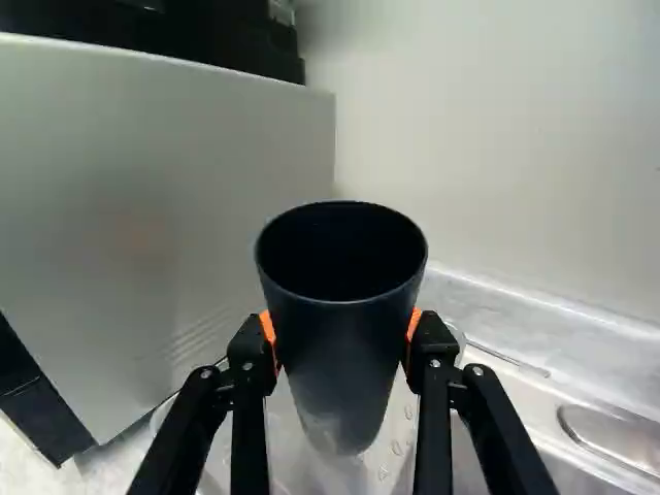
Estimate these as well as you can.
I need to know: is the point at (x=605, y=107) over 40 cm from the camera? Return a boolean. false
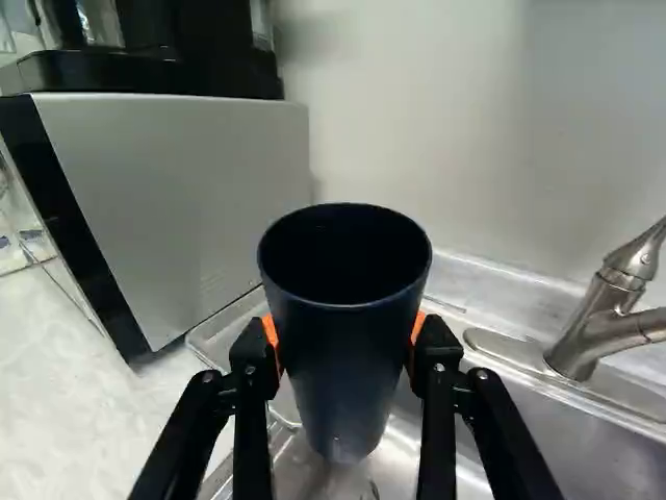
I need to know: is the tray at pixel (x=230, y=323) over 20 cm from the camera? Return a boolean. true
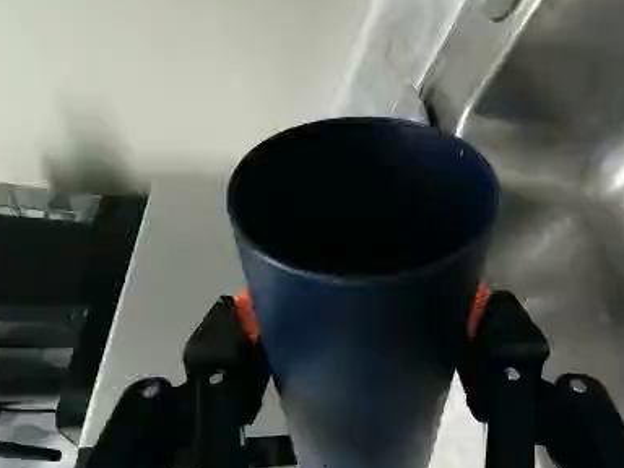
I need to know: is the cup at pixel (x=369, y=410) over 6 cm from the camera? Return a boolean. true
